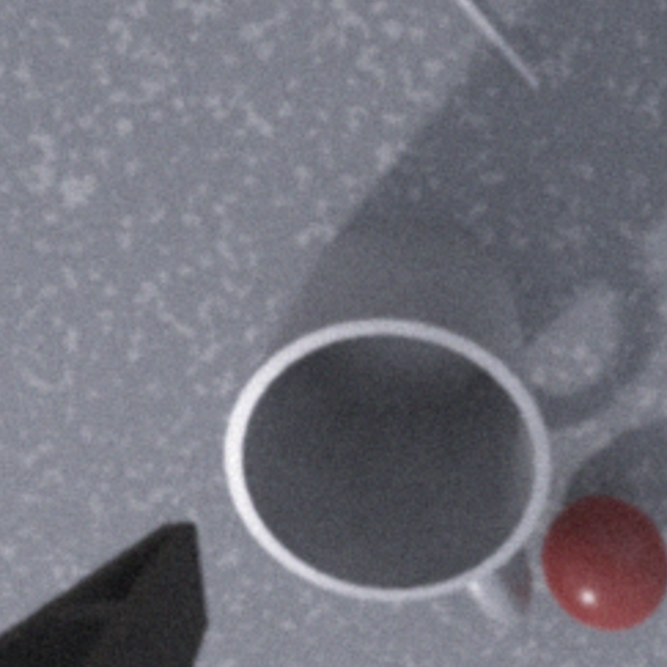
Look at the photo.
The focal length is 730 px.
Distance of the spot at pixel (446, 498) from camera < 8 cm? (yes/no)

No

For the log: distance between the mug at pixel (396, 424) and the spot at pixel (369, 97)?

10.2 cm

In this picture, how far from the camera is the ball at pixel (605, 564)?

Roughly 21.5 cm.

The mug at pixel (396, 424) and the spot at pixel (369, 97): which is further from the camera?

That would be the mug at pixel (396, 424).

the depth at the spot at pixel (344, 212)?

Its depth is about 22.0 cm.

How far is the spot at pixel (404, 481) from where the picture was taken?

20.8 cm from the camera.

